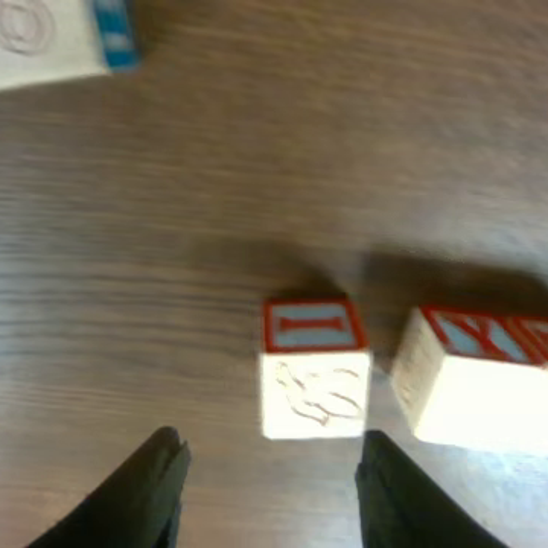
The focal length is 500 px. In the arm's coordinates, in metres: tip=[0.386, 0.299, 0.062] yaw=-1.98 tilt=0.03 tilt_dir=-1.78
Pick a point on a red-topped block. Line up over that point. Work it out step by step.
Red-topped block: at (315, 366)
Spot straight below the gripper: (263, 323)
Gap right in the image: about 0.014 m
Gap up in the image: about -0.006 m
Image right, in the arm's axes = (cos(yaw), sin(yaw)) = (cos(-1.98), sin(-1.98)) = (-0.398, -0.917)
Image up, in the arm's axes = (-sin(yaw), cos(yaw)) = (0.917, -0.398)
Move = gap right * image right + gap up * image up = 0.014 * (-0.398, -0.917) + (-0.006) * (0.917, -0.398) = (-0.011, -0.010) m
Target = tip + move = (0.386, 0.299) + (-0.011, -0.010) = (0.375, 0.289) m
Distance to move = sqrt((-0.011)^2 + (-0.010)^2) = 0.015 m
Lined up before moving (within 0.02 m)? 0.015 < 0.02, so yes
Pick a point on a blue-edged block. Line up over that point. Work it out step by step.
Blue-edged block: at (29, 37)
Spot straight below the gripper: (263, 323)
Gap right in the image: about -0.047 m
Gap up in the image: about 0.073 m
Image right, in the arm's axes = (cos(yaw), sin(yaw)) = (cos(-1.98), sin(-1.98)) = (-0.398, -0.917)
Image up, in the arm's axes = (-sin(yaw), cos(yaw)) = (0.917, -0.398)
Move = gap right * image right + gap up * image up = -0.047 * (-0.398, -0.917) + 0.073 * (0.917, -0.398) = (0.086, 0.014) m
Target = tip + move = (0.386, 0.299) + (0.086, 0.014) = (0.472, 0.313) m
Distance to move = sqrt(0.086^2 + 0.014^2) = 0.087 m
Lined up before moving (within 0.02 m)? 0.087 >= 0.02, so no
